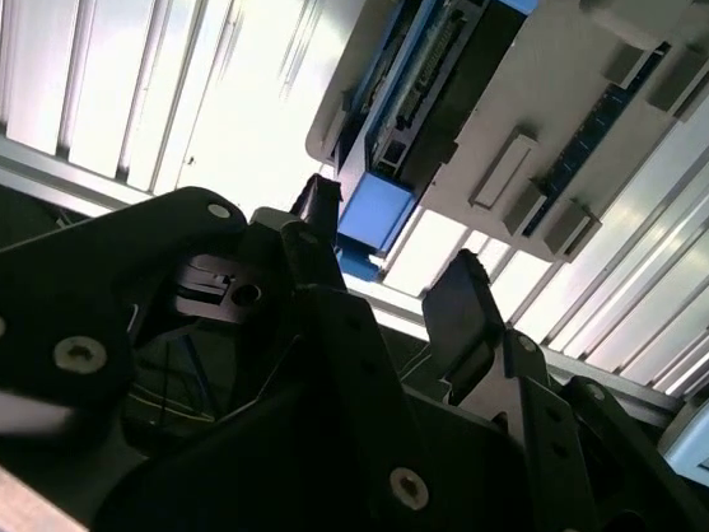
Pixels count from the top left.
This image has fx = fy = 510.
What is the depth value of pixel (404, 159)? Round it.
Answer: Roughly 18 centimetres
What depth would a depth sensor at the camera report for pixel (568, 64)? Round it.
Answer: Roughly 30 centimetres
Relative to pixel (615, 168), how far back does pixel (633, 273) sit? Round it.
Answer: Roughly 5 centimetres
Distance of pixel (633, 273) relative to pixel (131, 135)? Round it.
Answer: Roughly 38 centimetres
